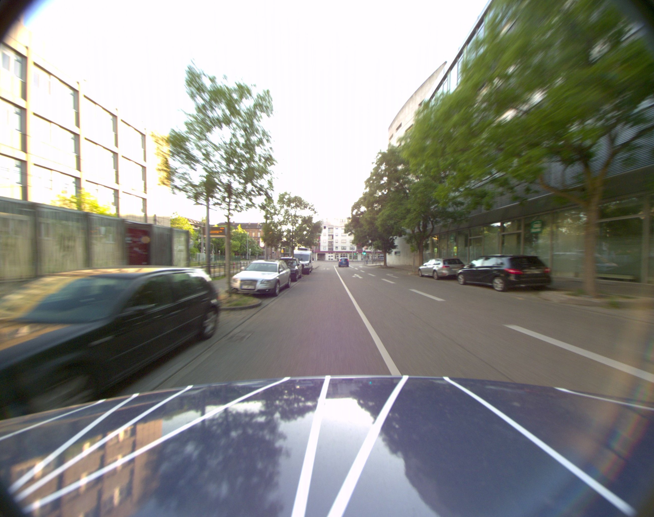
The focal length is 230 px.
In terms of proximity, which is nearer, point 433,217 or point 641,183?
point 641,183

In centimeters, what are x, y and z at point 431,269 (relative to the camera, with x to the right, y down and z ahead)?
(714, 59, 1583)

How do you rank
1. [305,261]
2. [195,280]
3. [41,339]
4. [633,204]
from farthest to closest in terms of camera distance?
[305,261] → [633,204] → [195,280] → [41,339]

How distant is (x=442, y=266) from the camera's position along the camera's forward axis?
1461 centimetres

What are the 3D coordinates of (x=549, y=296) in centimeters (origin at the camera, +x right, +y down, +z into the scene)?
(771, 123, 801)

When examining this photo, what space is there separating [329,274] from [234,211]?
16.2 metres

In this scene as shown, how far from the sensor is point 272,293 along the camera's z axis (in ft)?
29.7

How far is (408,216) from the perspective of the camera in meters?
15.8

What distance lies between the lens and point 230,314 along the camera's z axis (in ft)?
21.7

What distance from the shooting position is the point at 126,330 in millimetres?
2571

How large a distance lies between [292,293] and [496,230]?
15.6m

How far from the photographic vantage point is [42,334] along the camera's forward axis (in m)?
2.32

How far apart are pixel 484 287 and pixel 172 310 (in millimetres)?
11844

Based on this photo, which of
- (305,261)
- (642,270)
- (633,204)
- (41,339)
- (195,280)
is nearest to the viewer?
(41,339)

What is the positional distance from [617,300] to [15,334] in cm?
1277

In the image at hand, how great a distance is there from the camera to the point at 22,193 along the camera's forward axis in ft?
66.5

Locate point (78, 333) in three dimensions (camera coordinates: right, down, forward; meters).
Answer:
(-2.58, 0.75, 2.37)

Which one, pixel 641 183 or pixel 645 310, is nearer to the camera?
pixel 645 310

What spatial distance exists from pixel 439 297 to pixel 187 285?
29.0 ft

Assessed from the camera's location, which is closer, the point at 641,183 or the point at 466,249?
the point at 641,183

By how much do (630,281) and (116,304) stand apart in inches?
640

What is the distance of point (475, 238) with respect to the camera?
1887 cm

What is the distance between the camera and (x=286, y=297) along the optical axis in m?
10.2
